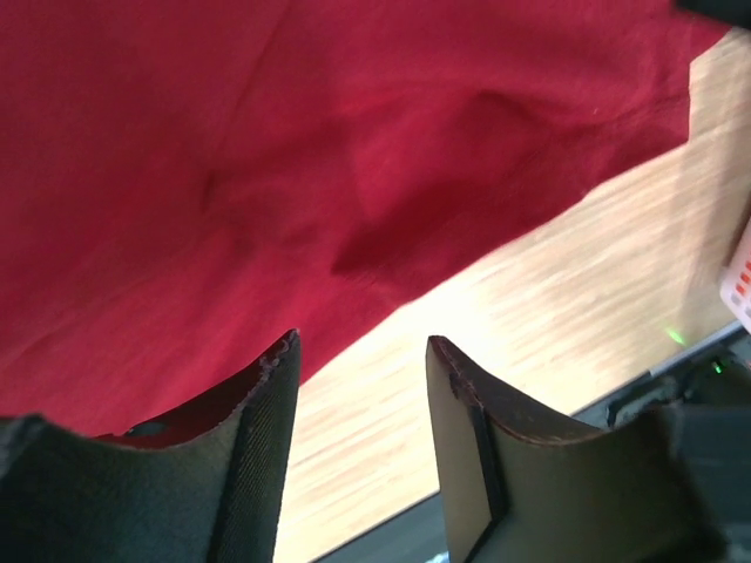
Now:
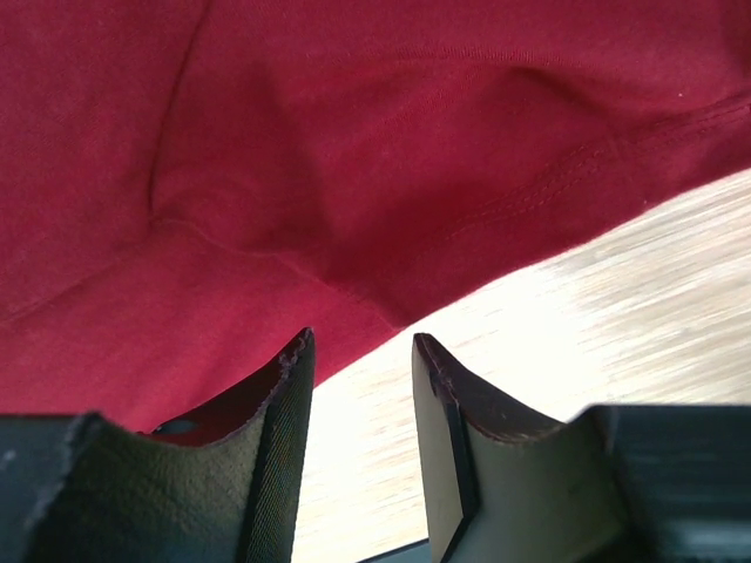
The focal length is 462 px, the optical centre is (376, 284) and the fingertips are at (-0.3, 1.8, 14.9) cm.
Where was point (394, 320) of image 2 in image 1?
[394, 302]
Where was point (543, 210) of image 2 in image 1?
[513, 200]
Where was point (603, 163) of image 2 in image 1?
[549, 164]
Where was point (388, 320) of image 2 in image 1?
[390, 302]
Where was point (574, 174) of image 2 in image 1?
[531, 173]
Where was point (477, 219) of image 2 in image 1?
[464, 211]
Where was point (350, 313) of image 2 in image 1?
[350, 301]
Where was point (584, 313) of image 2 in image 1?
[527, 287]
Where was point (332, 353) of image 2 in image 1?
[334, 338]
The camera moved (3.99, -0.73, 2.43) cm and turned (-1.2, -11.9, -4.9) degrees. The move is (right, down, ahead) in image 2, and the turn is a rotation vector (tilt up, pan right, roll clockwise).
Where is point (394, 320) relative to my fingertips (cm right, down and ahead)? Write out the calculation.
In image 1: (394, 302)
Lens distortion: small
Without the rotation = (394, 302) rotated by (1.2, 11.9, 4.9) degrees = (491, 298)
Parallax in x = 491 - 394 = 97 px
Pixels from centre = 491 - 376 = 115 px
Depth = (focal length × move right - pixels from centre × move ahead) / parallax = (462 × 3.99 - 115 × 2.43) / 97 = (1843.38 - 279.45) / 97 = 1563.93 / 97 = 16.1 cm
Right of the camera = (x - centre x) × depth / focal length = (394 - 376) × 16.1 / 462 = 0.6 cm
Down from the camera = (y - centre y) × depth / focal length = (320 - 284) × 16.1 / 462 = 1.3 cm
From the fingertips = (right, down, depth) - fingertips = (0.6, 1.3, 16.1) - (-0.3, 1.8, 14.9) = (0.9, -0.5, 1.2) cm
Between the fingers? maybe
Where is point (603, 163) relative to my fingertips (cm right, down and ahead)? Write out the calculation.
In image 1: (549, 164)
Lens distortion: small
Without the rotation = (549, 164) rotated by (1.2, 11.9, 4.9) degrees = (683, 161)
Parallax in x = 683 - 603 = 80 px
Pixels from centre = 683 - 376 = 307 px
Depth = (focal length × move right - pixels from centre × move ahead) / parallax = (462 × 3.99 - 307 × 2.43) / 80 = (1843.38 - 746.01) / 80 = 1097.37 / 80 = 13.7 cm
Right of the camera = (x - centre x) × depth / focal length = (603 - 376) × 13.7 / 462 = 6.7 cm
Down from the camera = (y - centre y) × depth / focal length = (163 - 284) × 13.7 / 462 = -3.6 cm
From the fingertips = (right, down, depth) - fingertips = (6.7, -3.6, 13.7) - (-0.3, 1.8, 14.9) = (7.0, -5.4, -1.2) cm
Between the fingers? no
